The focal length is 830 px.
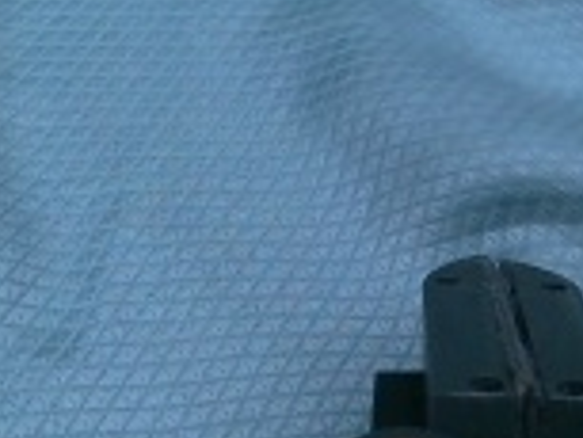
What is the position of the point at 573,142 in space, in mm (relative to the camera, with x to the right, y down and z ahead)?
(44, -12, 125)

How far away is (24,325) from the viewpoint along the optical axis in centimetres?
11.5

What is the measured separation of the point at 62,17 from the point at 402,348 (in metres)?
0.083

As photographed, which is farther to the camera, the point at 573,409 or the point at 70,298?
the point at 70,298

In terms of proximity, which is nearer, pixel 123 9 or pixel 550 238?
pixel 550 238

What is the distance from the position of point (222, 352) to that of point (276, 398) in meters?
0.016

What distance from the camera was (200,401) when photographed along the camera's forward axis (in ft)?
0.306

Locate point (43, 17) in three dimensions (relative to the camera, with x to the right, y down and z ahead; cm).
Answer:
(-3.9, -3.2, 14.4)

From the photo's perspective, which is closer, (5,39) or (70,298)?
(70,298)

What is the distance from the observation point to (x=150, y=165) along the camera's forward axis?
12.9 centimetres

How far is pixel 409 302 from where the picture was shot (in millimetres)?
98

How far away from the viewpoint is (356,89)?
132 millimetres

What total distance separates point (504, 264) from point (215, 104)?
5.6 cm

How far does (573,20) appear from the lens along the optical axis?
0.452 feet

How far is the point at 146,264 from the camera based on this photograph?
0.395ft

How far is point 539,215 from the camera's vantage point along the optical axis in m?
0.114

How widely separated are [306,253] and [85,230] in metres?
0.031
